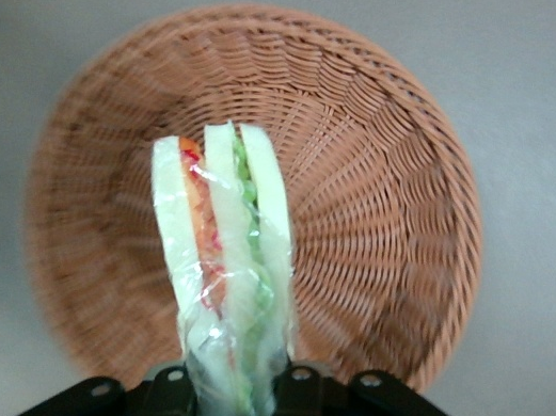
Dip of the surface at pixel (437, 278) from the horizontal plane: 62°
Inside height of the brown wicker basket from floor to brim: 1.7 inches
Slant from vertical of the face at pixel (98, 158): 36°
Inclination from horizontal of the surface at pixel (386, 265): 8°
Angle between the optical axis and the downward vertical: 14°
